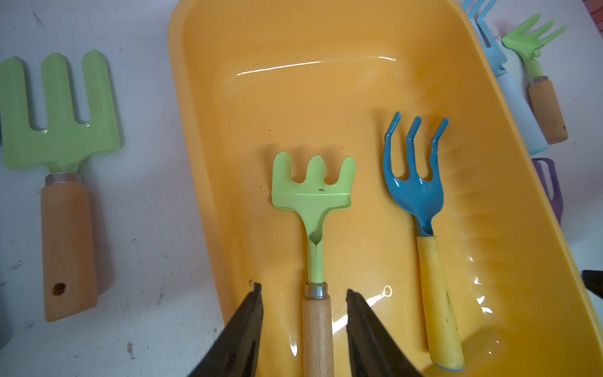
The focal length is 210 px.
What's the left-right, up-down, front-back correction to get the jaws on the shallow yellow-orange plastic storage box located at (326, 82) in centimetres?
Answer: 2.6 centimetres to the right, 7.9 centimetres up and 18.2 centimetres forward
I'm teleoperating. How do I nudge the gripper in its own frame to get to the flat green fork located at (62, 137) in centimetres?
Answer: 18.2 centimetres to the left, 4.7 centimetres up and 9.5 centimetres forward
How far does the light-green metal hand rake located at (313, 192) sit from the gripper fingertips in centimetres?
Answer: 10.0 centimetres
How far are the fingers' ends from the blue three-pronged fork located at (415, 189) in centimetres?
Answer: 17.0 centimetres
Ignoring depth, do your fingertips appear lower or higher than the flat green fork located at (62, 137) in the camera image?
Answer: lower
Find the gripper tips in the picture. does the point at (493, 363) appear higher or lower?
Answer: lower
